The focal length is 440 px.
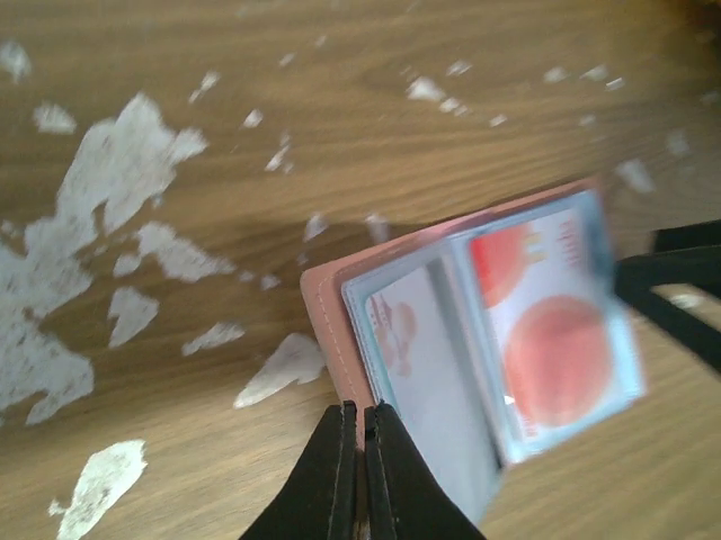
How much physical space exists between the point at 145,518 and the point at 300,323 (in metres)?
0.078

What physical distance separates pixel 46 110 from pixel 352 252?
104 mm

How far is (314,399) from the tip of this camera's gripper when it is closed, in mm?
65

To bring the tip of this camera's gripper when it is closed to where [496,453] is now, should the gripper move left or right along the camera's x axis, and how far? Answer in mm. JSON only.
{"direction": "right", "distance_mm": 53}

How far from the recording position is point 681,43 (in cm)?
22.1

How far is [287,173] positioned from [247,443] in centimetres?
9.4

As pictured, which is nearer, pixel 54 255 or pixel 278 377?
pixel 54 255

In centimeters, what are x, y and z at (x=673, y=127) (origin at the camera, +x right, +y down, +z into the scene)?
(15.8, -7.4, 22.0)

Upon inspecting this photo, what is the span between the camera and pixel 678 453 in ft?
0.724

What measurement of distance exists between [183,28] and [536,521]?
0.774ft

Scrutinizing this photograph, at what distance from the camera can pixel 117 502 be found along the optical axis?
0.136 m

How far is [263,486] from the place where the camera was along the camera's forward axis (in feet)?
0.495

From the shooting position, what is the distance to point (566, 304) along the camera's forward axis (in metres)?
0.182

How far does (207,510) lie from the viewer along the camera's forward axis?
0.145m

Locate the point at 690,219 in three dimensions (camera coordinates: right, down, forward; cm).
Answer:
(16.9, -2.8, 22.4)

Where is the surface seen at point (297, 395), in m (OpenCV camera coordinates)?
(-0.021, 0.042, 0.155)

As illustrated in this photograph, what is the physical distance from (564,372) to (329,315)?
104 millimetres

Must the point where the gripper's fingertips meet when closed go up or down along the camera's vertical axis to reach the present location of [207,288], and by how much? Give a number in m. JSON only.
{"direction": "up", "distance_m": 0.030}

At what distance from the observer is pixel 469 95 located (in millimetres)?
179

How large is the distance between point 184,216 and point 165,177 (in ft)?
0.045

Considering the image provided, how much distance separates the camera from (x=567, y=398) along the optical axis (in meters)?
0.182

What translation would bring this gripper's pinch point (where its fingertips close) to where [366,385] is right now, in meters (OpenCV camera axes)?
(0.002, 0.001, 0.046)

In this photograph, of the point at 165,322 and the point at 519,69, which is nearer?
the point at 165,322

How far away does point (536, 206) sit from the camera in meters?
0.182
